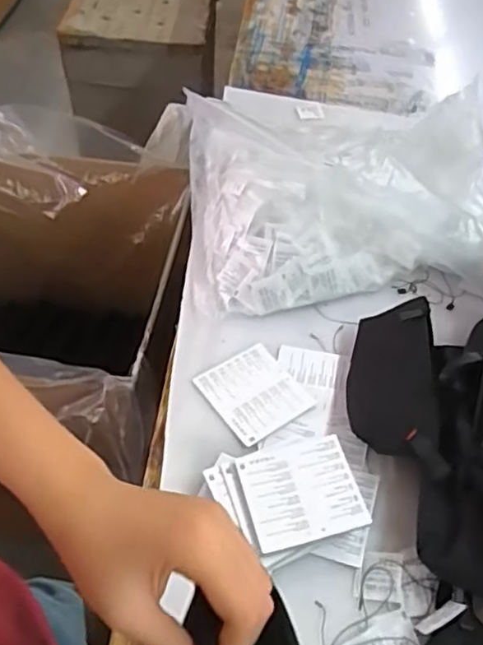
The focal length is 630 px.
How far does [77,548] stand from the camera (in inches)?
12.47

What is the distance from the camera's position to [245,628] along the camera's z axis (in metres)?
0.288

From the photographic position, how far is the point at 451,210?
0.729 m

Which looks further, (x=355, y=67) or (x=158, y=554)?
(x=355, y=67)

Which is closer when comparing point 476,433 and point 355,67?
point 476,433

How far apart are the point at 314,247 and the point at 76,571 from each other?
0.486 metres

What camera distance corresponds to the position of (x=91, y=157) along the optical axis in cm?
117.1

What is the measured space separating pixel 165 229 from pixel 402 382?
28.06 inches

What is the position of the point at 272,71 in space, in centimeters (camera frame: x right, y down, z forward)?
(5.7, -44.5, 111.5)

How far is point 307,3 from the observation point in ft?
4.224

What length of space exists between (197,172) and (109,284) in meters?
0.531

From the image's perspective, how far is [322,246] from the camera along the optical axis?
70.8 cm

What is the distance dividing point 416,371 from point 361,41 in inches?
34.56

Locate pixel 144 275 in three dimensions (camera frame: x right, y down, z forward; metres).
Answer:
(-0.197, -0.098, 1.304)

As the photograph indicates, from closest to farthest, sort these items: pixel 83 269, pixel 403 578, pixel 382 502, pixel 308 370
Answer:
pixel 403 578 < pixel 382 502 < pixel 308 370 < pixel 83 269

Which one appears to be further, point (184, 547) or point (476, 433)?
point (476, 433)

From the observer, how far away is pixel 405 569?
0.537 meters

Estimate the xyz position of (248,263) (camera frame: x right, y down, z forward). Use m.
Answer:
(0.008, -0.068, 0.726)

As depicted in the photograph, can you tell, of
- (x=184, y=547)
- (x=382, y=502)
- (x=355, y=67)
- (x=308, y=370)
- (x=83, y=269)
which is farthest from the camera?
(x=83, y=269)

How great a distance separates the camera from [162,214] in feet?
3.908

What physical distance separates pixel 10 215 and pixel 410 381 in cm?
85.6

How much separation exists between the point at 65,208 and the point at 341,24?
68.1 cm

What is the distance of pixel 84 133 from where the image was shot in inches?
45.76
